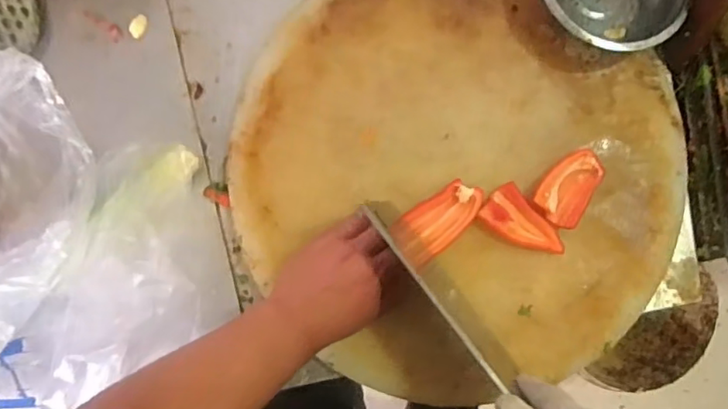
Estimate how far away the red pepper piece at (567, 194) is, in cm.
54.3
